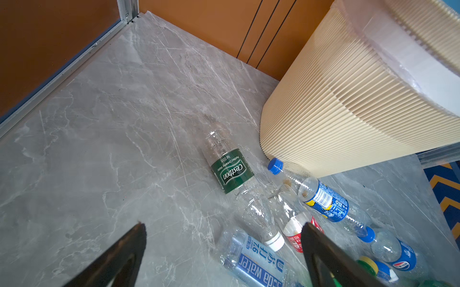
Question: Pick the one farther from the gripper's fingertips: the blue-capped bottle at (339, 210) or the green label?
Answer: the blue-capped bottle

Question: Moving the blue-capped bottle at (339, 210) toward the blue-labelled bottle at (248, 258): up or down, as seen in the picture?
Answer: down

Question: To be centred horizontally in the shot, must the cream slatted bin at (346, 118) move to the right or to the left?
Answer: left

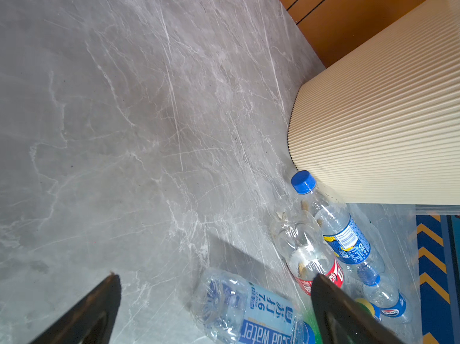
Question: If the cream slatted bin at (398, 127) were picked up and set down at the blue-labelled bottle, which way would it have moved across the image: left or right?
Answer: left

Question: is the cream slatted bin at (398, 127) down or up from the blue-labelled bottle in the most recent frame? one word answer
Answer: up

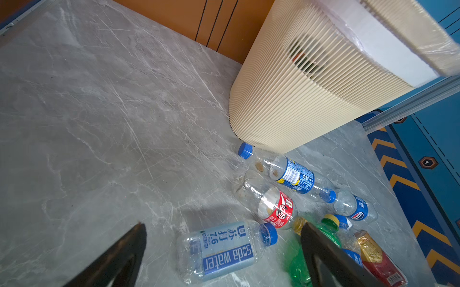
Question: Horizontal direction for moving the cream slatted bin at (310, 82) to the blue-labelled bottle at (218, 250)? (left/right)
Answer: left

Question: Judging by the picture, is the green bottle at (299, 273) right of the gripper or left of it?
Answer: right

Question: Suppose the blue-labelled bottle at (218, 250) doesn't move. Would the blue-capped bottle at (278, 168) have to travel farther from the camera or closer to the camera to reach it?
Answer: closer

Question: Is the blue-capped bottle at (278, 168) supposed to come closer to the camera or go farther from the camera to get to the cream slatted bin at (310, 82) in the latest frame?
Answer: closer

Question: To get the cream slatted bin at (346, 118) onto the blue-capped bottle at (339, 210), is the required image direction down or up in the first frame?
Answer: down

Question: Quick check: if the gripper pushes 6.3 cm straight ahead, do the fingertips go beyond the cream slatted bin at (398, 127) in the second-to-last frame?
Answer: no

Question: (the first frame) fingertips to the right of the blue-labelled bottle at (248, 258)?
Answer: no

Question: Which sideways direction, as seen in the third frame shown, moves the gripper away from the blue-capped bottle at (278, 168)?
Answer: left

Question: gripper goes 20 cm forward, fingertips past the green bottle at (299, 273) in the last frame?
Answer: yes

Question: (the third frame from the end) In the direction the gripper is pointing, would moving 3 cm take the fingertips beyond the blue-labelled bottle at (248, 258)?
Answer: no

